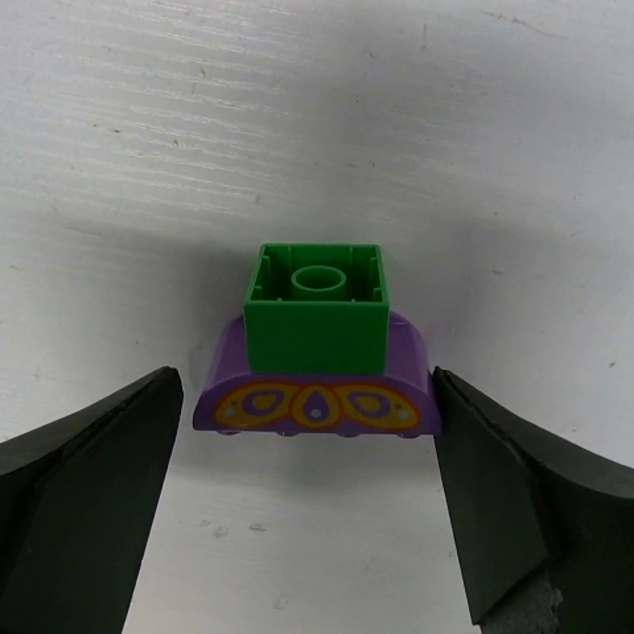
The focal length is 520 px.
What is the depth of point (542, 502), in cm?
7.6
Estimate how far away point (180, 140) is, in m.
0.125
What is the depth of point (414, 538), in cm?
20.3
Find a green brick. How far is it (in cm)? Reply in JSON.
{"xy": [316, 304], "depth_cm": 11.2}
